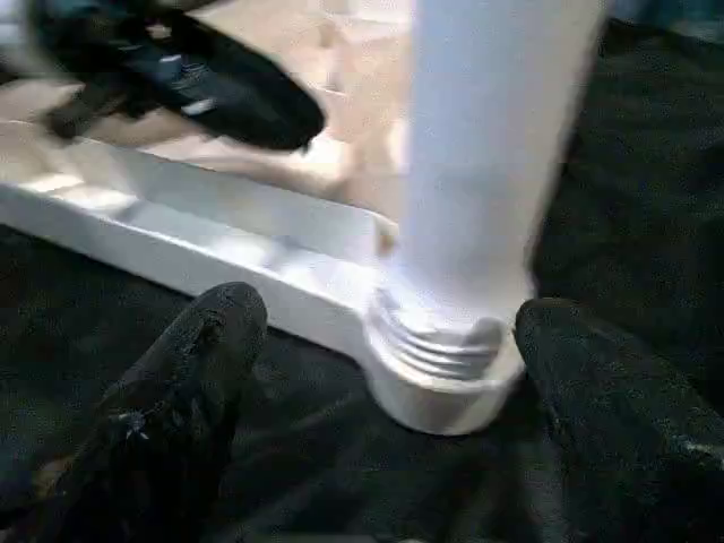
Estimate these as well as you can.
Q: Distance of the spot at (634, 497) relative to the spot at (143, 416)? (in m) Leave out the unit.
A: 0.073
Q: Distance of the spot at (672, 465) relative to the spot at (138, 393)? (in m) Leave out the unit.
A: 0.080
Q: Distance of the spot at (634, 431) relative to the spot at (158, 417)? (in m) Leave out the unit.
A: 0.072
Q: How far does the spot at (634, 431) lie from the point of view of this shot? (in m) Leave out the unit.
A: 0.064
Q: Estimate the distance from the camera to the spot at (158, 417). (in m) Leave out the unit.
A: 0.070
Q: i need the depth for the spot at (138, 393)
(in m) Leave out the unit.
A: 0.073
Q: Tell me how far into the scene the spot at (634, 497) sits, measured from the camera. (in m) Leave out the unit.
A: 0.063
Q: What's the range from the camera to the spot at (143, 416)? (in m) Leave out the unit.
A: 0.068
